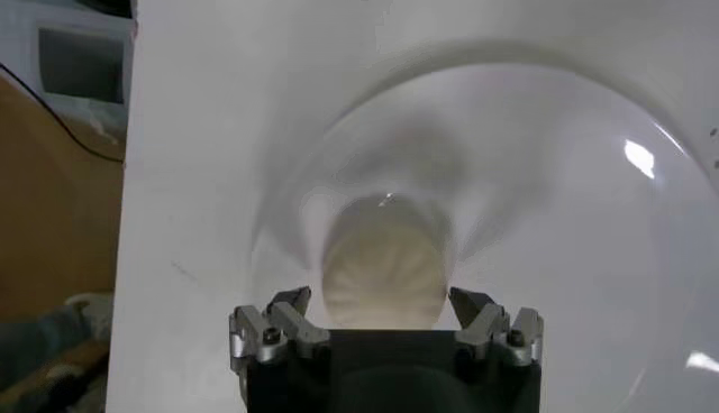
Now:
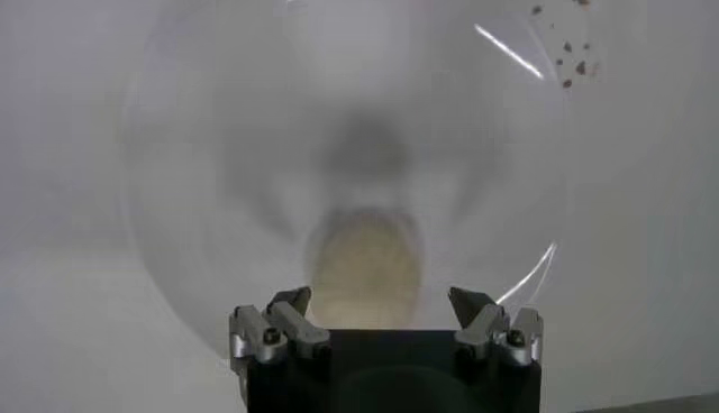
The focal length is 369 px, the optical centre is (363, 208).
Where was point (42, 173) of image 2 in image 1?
[173, 256]
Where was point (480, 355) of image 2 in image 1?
on the gripper
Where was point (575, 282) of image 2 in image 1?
out of view
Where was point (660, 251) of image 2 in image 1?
out of view
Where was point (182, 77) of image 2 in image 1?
[323, 194]
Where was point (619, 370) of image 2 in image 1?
out of view
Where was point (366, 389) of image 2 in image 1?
on the gripper
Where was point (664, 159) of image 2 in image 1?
out of view
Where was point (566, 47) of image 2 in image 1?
out of view
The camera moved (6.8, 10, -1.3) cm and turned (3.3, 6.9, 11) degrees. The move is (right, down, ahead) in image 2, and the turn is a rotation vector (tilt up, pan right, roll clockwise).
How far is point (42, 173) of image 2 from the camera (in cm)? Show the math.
Match in image 1: (173, 256)
Lens distortion: small
Corrected for the turn = (173, 256) rotated by (-3.3, -6.9, -11) degrees = (126, 325)
Parallax in y = 325 - 173 = 152 px
Pixels from centre = 325 - 208 = 117 px
Depth = (focal length × move down - pixels from centre × move ahead) / parallax = (369 × 10 - 117 × (-1.3)) / 152 = (3690 - (-152.1)) / 152 = 3842.1 / 152 = 25.3 cm
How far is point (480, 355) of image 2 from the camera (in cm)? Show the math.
Match in image 1: it moves with the camera, so can't triangulate
Depth ≈ 14.8 cm
